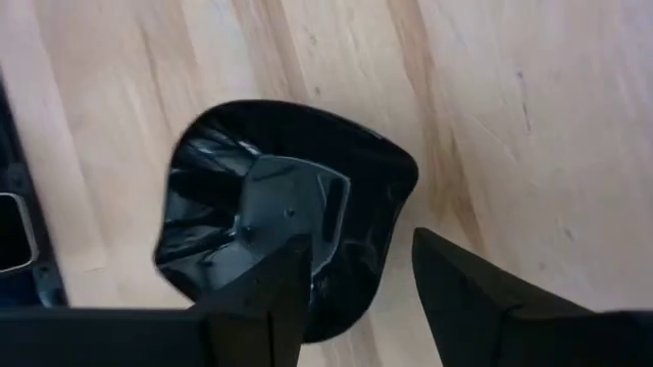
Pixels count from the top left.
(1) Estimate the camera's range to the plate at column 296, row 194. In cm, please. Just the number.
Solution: 10.7
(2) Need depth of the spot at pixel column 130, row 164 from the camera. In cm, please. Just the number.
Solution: 16.6
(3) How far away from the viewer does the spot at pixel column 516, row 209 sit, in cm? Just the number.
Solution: 10.1
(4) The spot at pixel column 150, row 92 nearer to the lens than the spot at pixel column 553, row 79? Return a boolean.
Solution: False
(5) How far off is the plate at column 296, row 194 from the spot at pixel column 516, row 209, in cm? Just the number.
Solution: 6.9
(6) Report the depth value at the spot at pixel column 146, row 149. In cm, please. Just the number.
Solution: 16.0
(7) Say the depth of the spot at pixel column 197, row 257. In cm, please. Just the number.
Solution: 12.6
